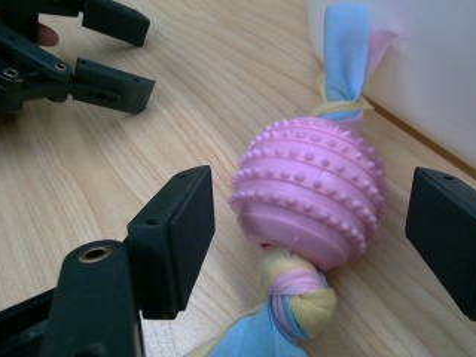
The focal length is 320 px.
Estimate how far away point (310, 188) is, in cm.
10.2
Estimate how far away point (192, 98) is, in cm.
20.4
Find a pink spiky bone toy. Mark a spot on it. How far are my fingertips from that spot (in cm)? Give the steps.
Where the fingertips would meet: at (310, 197), depth ≈ 11.2 cm
Pink spiky bone toy: at (308, 200), depth ≈ 10.1 cm
Ahead = object depth - fingertip depth = 10.1 - 11.2 = -1.1 cm
Right of the fingertips ≈ -0.1 cm
Down from the fingertips ≈ 0.0 cm
Straight-line distance = √(ahead² + right² + down²) = √((-1.1)² + (-0.1)² + 0.0²) = 1.1 cm
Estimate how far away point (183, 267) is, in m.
0.07
